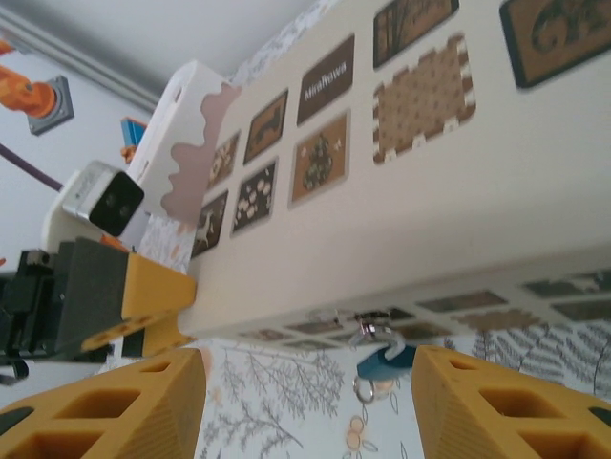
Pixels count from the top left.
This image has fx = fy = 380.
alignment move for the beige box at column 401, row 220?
Right: 2.9cm; up: 2.2cm.
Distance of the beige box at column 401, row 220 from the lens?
11.8cm.
